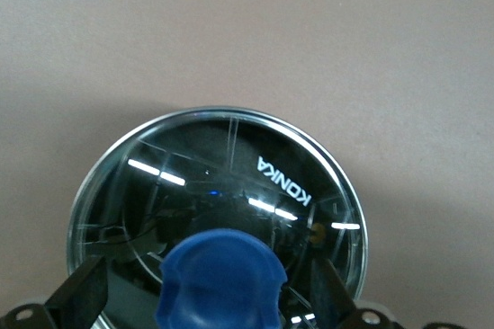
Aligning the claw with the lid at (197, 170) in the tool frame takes 8 mm left and 47 mm up.
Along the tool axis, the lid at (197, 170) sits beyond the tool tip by 32 mm.
